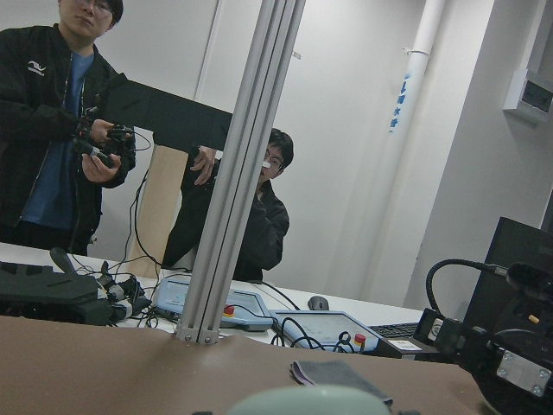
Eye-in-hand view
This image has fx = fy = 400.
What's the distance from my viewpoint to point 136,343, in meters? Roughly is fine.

Its depth is about 0.60 m.

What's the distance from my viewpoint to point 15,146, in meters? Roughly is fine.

Its depth is about 1.37 m.

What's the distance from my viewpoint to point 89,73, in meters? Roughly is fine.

Its depth is about 1.49 m.

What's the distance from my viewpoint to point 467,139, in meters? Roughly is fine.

Its depth is about 2.41 m.

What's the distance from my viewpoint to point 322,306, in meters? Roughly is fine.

Its depth is about 1.35 m.

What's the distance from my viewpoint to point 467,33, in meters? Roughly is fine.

Its depth is about 2.42 m.

